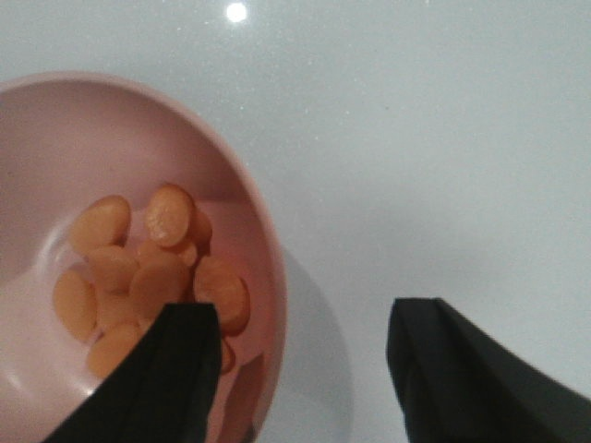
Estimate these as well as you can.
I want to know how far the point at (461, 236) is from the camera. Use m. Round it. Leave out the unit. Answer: 0.18
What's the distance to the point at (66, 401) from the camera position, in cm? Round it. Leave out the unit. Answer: 17
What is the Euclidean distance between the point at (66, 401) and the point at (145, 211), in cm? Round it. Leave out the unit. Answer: 8
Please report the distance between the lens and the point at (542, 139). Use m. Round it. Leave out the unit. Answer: 0.18
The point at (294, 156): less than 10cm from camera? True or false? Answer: false
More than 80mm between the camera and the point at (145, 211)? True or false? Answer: true
